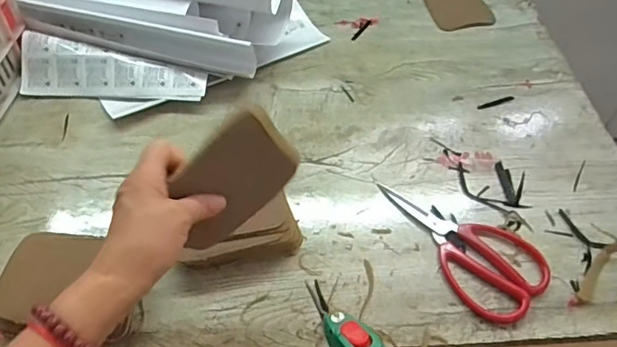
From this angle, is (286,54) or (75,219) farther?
(286,54)

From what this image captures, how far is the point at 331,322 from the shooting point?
0.357 metres

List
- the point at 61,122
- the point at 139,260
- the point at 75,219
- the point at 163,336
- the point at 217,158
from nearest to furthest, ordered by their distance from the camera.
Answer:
the point at 139,260 < the point at 217,158 < the point at 163,336 < the point at 75,219 < the point at 61,122

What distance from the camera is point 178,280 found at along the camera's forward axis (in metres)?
0.504

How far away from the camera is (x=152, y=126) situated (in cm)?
63.3

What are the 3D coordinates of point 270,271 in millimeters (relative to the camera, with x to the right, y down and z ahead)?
(-40, 101, 516)

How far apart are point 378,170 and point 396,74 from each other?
0.182 metres

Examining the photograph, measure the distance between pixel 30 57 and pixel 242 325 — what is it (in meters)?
0.471

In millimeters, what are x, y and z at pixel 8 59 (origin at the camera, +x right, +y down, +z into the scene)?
(-401, -152, 639)

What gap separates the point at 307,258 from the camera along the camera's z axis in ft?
1.728

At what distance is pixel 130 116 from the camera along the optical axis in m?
0.633

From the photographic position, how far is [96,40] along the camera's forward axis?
691 millimetres

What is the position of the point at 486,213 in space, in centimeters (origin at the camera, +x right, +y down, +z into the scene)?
(19.7, 4.5, 57.4)

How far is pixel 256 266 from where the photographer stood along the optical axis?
516 millimetres

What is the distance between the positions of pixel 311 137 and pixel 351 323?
0.321 meters

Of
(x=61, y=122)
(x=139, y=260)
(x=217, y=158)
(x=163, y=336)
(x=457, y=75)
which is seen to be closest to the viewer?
(x=139, y=260)

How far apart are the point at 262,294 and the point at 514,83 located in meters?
0.461

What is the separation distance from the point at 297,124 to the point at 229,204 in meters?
0.253

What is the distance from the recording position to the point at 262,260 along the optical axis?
516mm

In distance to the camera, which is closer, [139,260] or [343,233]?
[139,260]

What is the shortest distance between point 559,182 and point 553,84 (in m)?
0.177

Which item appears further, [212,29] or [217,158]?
[212,29]

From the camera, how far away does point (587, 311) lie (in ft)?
1.678
